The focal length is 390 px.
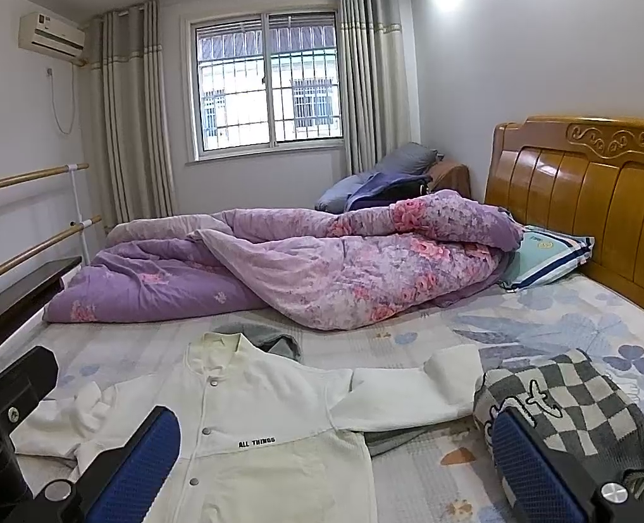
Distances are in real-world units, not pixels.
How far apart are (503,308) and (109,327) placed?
118.1 centimetres

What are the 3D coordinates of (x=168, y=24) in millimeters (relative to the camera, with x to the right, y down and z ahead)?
(-1391, -2204, 2862)

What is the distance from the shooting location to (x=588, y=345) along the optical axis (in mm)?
768

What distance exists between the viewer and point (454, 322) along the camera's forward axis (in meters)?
0.970

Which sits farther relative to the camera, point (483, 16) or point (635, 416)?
point (483, 16)

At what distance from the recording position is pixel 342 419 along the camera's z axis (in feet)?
2.003

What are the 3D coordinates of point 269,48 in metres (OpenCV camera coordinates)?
(-0.484, -1.982, 3.179)

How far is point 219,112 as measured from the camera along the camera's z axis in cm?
329.4

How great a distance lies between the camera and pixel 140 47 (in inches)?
110.23

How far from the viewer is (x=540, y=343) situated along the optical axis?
0.816 m

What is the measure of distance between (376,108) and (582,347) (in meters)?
2.872

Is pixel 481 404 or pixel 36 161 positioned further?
pixel 36 161

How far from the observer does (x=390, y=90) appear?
3.147 metres

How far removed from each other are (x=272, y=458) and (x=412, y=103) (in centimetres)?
334.9

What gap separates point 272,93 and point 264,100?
0.094m

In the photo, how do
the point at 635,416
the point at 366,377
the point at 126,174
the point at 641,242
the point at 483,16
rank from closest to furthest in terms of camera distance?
the point at 635,416 < the point at 366,377 < the point at 641,242 < the point at 483,16 < the point at 126,174

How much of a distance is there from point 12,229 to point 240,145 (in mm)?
2091

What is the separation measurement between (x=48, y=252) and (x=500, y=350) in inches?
115.40

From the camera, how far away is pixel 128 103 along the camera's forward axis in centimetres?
291.3

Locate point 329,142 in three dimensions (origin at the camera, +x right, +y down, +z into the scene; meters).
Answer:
(0.067, -1.067, 3.361)

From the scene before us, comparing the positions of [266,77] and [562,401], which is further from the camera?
[266,77]

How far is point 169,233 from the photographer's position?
5.152ft

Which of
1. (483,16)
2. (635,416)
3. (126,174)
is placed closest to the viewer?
(635,416)
